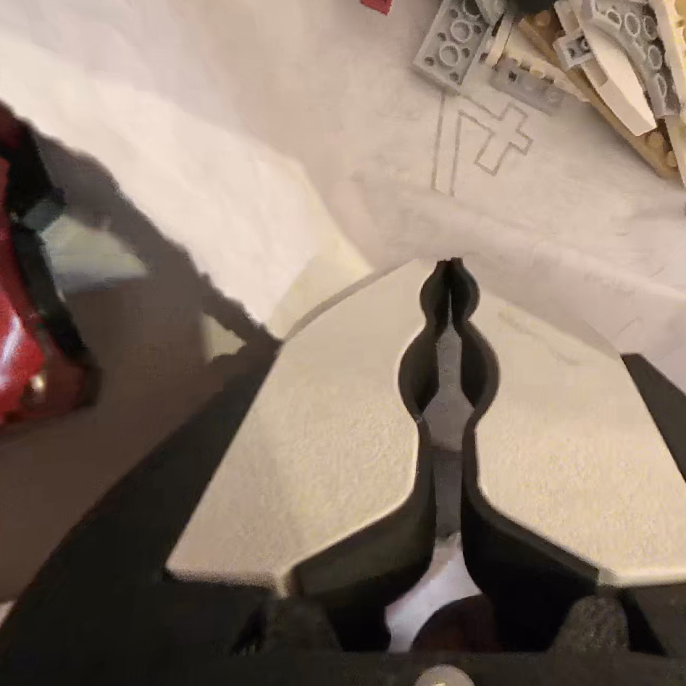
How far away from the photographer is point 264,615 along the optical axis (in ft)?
0.215

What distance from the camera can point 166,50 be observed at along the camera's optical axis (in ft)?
0.440

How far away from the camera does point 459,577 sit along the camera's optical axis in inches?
5.74

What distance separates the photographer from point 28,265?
0.398 ft

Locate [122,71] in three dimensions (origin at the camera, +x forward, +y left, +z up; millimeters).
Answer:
(123, 42, 55)

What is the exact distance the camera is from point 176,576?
0.071 metres

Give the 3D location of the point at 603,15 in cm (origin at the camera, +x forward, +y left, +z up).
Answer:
(13.7, -6.9, 8.7)

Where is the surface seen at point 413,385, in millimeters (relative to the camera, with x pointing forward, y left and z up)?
(98, -13, -6)

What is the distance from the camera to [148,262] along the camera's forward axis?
0.149 m

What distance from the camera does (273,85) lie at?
0.155m

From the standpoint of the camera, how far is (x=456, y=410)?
0.501 ft

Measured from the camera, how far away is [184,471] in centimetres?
8.3
